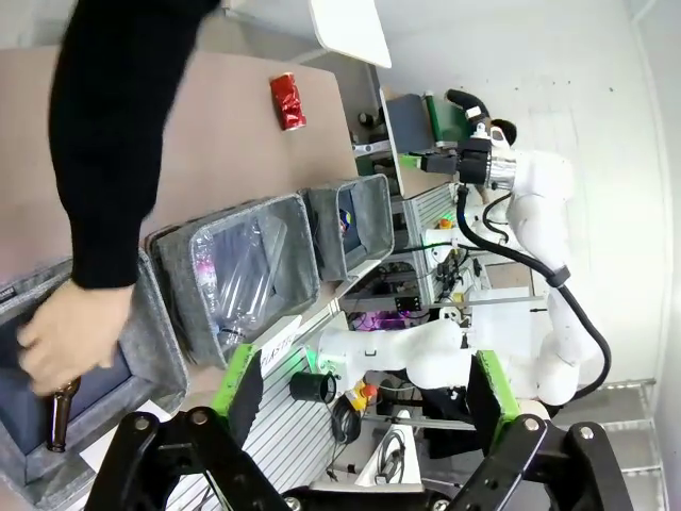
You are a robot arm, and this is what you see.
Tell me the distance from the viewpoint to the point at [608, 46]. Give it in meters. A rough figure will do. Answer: Somewhere near 2.09 m.
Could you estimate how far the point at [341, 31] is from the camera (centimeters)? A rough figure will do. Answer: The camera is 115 cm from the point at [341, 31].
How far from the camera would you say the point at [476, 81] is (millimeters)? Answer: It's 2712 mm away.
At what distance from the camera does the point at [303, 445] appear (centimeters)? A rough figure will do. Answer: 102 cm.
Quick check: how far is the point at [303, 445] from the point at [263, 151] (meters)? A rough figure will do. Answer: Looks like 0.80 m.
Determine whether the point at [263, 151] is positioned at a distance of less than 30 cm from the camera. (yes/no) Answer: No.
